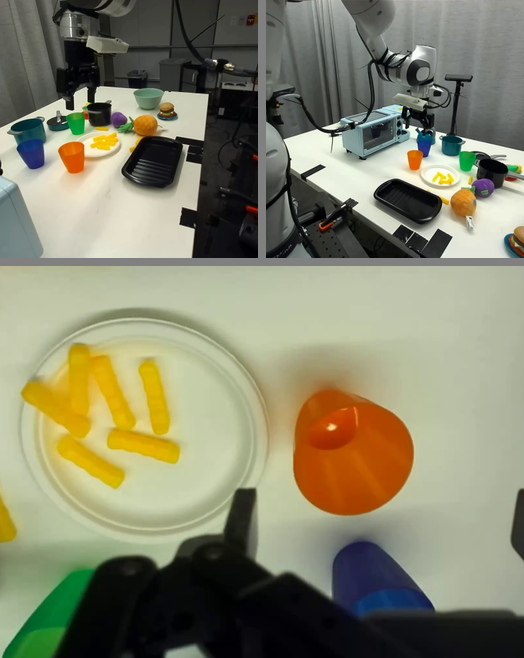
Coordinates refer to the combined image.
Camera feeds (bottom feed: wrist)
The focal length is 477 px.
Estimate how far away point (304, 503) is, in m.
0.41
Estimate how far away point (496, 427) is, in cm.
39.8
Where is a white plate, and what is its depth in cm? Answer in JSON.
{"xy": [210, 458], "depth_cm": 37.6}
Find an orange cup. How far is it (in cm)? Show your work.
Position in the image: (367, 471)
Edge pixels: (295, 437), (408, 477)
Span in pixels = √((408 − 295)² + (477 − 437)²) = 120 px
Physical span ≈ 7.9 cm
Depth = focal length × physical span / span in pixels = 477 × 7.9 / 120 = 31.4 cm
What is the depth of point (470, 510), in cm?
43.1
